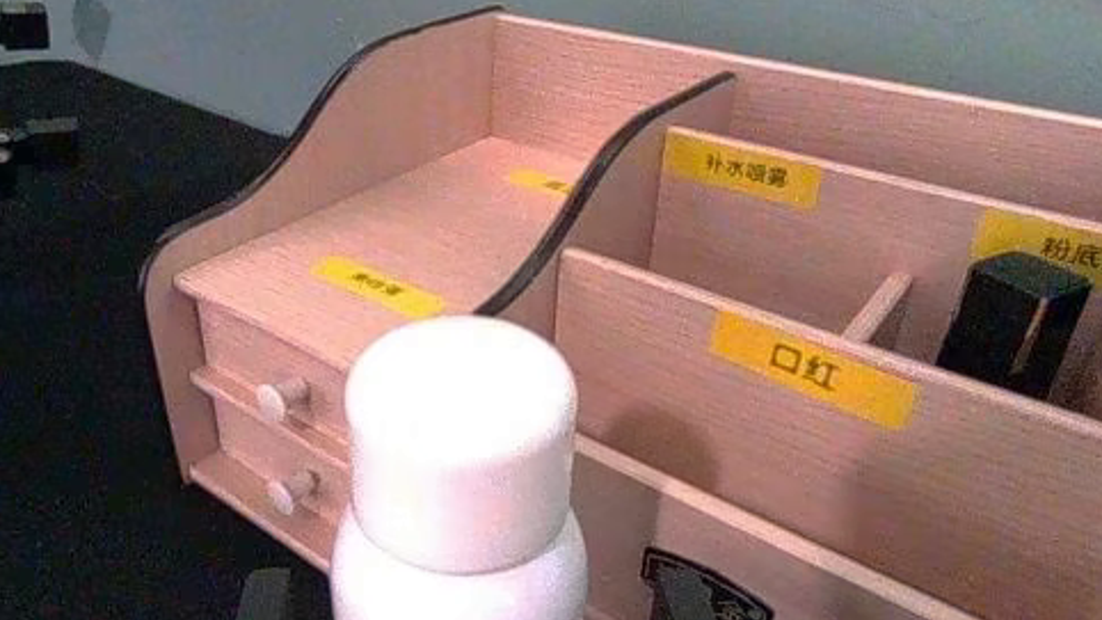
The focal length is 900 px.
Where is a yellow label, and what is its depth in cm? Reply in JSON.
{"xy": [831, 378], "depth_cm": 21.8}
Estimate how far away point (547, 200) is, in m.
0.342
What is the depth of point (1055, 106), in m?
0.328
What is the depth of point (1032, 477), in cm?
19.6
